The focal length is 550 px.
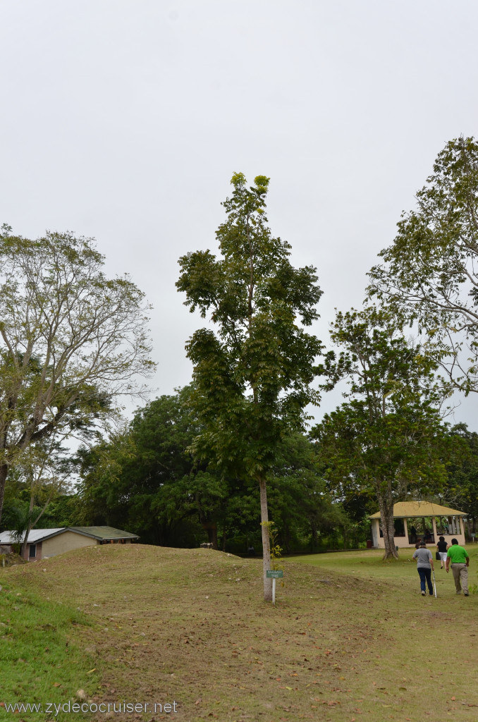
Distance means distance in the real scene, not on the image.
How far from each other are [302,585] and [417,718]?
33.3 feet

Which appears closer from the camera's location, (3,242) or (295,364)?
(295,364)

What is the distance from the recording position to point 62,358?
86.3 feet

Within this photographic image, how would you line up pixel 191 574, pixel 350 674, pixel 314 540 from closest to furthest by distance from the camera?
pixel 350 674 < pixel 191 574 < pixel 314 540

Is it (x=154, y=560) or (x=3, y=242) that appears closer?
(x=154, y=560)

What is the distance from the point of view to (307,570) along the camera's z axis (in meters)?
18.8

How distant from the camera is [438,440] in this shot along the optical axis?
91.6 feet

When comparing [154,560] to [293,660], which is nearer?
[293,660]

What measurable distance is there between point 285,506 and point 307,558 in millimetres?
4186

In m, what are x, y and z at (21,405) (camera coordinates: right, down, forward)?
(-10.12, 2.08, 25.42)

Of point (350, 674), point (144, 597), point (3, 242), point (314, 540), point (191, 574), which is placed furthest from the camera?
point (314, 540)

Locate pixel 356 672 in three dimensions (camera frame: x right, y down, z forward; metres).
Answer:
(1.81, 4.80, 8.42)

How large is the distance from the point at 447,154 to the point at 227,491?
1265 inches

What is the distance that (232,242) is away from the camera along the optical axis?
16.3m

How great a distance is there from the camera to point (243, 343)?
14719 millimetres

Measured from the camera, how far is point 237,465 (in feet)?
51.1

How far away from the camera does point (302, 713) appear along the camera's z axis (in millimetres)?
6621

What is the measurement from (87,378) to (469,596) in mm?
18538

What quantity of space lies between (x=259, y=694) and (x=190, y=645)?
7.87ft

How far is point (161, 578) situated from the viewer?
17516 mm

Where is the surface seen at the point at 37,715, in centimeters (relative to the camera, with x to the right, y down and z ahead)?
(-207, 363, 559)

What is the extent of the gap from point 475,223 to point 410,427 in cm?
1468

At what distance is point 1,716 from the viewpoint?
211 inches
